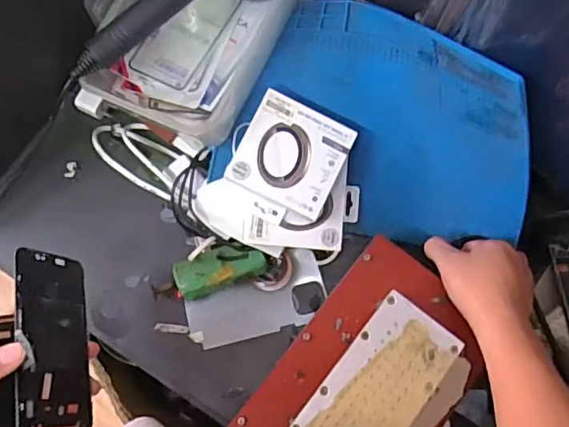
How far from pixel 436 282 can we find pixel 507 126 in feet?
0.54

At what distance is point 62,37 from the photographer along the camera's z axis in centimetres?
60.5

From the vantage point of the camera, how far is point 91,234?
2.230 ft

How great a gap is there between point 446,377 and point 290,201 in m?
0.22

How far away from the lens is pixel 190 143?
655 mm

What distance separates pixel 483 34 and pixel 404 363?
29.3cm

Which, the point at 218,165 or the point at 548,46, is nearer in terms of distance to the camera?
the point at 548,46

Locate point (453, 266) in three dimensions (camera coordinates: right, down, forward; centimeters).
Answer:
(16.5, 5.2, 55.6)

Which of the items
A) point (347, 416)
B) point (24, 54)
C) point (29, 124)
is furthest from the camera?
point (29, 124)

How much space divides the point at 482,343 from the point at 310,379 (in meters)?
0.16

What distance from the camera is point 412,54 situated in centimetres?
59.5

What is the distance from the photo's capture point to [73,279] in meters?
0.50

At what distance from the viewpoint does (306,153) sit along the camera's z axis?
1.943ft

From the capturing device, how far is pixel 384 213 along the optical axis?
65.9cm

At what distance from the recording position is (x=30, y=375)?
417 millimetres

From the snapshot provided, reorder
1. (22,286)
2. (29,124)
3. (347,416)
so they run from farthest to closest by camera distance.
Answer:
(29,124) > (347,416) > (22,286)

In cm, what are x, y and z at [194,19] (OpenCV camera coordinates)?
(-9.9, -21.4, 63.1)

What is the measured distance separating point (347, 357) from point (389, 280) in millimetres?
101

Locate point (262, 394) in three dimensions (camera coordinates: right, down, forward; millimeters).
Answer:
(-22, 174, 549)

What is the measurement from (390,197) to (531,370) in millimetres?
255

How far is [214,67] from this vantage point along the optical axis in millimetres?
605

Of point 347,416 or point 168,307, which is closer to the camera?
point 347,416

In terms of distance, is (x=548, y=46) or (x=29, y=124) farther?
(x=29, y=124)
